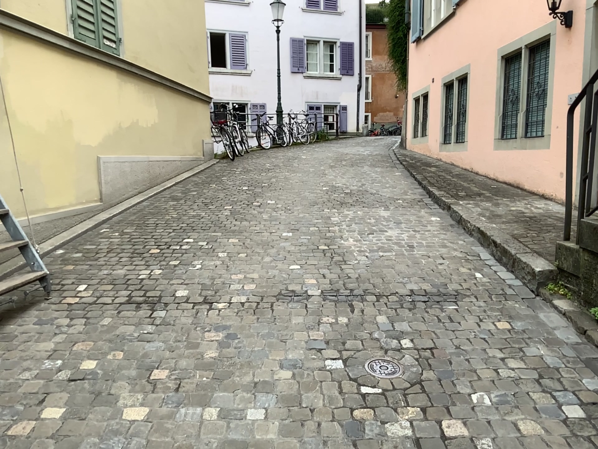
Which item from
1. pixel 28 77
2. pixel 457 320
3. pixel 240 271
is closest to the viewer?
pixel 457 320

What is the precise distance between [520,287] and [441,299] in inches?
25.1

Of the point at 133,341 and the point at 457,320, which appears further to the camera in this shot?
the point at 457,320

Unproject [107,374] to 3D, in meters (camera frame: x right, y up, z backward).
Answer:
(-0.92, -0.73, -2.44)

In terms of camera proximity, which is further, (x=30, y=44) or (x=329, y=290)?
(x=30, y=44)

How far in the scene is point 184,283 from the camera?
357 cm

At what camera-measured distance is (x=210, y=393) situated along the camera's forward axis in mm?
2293

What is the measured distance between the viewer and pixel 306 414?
2.15m

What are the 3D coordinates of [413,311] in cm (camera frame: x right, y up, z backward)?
(75, -54, -313)

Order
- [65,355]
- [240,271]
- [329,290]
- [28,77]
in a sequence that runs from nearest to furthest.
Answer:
[65,355], [329,290], [240,271], [28,77]

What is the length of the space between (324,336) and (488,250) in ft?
6.89

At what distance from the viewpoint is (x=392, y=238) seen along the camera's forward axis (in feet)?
15.4

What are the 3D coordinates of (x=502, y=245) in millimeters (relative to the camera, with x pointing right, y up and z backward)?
(1685, -168, -4016)

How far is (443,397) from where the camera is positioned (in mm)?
2260

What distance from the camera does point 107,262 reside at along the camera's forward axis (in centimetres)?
402

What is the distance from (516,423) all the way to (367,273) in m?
1.79

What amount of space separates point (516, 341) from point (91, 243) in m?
3.55

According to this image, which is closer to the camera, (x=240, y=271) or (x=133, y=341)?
(x=133, y=341)

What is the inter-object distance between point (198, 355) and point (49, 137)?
294 centimetres

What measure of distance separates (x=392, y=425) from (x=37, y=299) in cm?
245

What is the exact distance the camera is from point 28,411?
2133mm

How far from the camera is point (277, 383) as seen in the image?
7.76 ft

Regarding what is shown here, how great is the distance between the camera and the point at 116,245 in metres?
4.42
